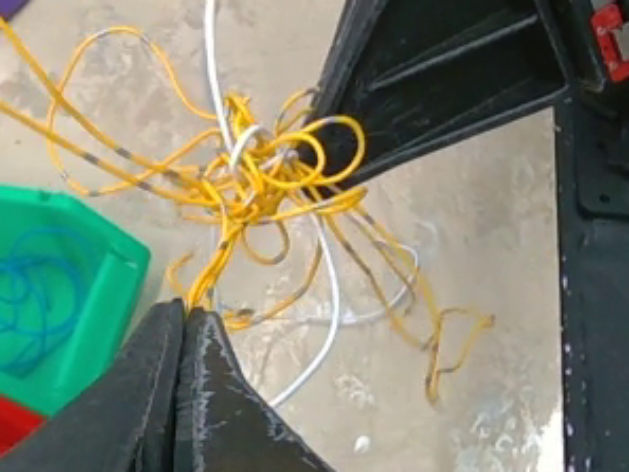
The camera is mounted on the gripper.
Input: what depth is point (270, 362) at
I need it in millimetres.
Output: 502 mm.
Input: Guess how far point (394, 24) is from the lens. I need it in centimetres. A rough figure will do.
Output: 23 cm.
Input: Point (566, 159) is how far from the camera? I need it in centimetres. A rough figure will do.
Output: 55 cm.
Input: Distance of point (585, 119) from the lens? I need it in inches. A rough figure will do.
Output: 22 in.
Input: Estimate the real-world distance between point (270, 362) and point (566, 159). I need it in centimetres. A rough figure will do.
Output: 23 cm.
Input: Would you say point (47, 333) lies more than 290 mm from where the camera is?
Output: Yes.
